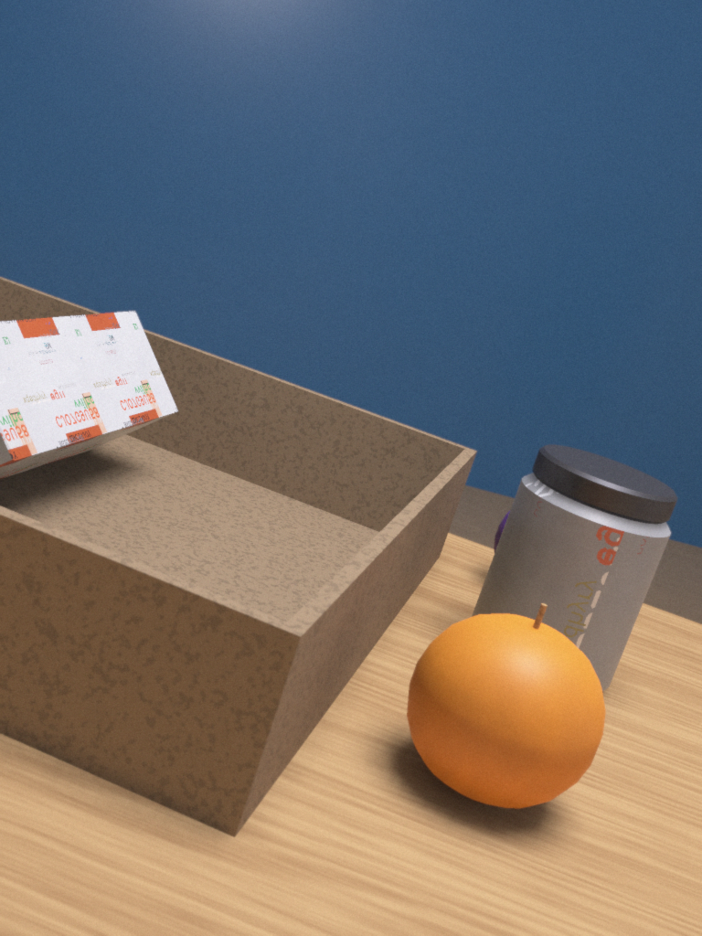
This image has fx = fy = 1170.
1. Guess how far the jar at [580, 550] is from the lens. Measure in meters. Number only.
0.58
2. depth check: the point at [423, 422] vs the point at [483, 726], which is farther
point at [423, 422]
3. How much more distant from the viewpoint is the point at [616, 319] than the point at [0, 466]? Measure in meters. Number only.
3.36
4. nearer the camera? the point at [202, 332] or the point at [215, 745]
point at [215, 745]
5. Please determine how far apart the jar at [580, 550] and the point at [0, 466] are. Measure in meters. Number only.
0.28
